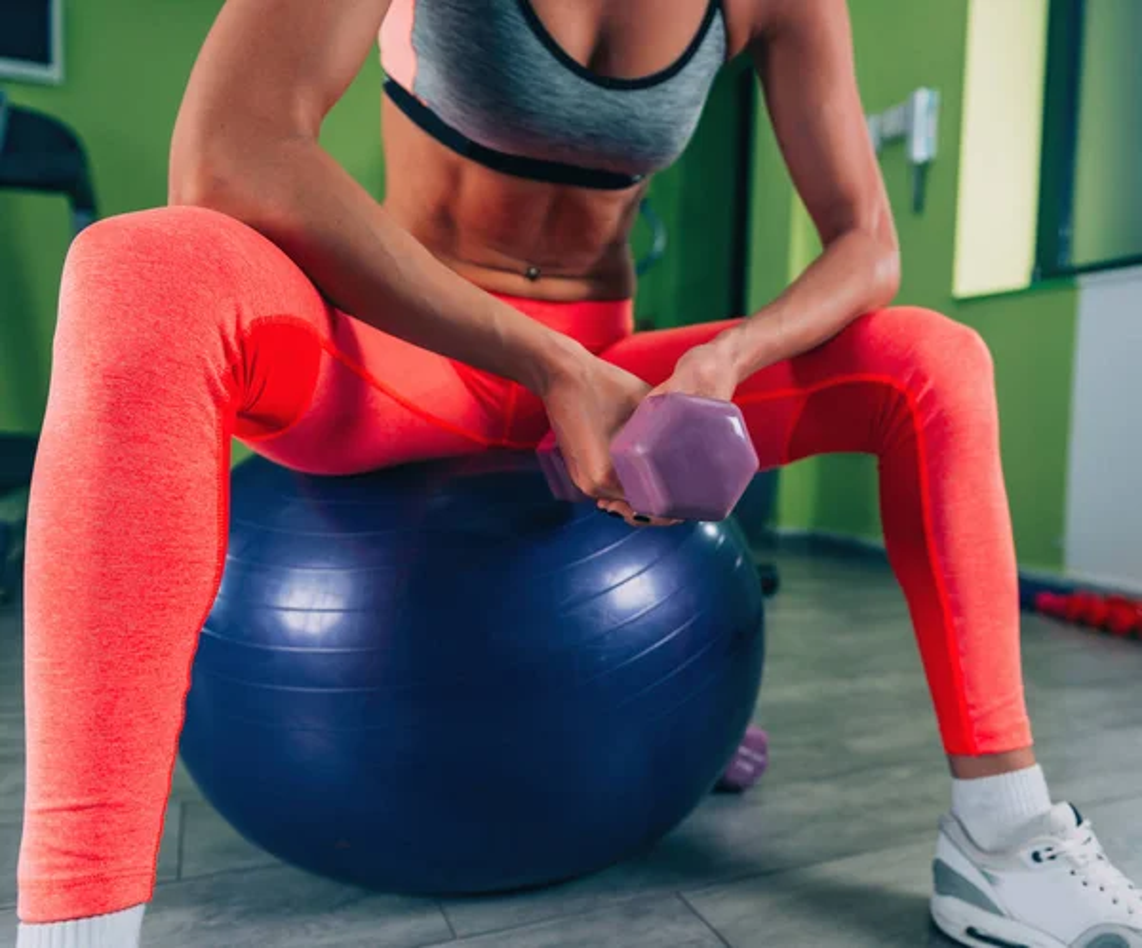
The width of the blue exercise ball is 0.5 metres.
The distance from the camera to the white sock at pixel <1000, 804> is 1.4 metres.
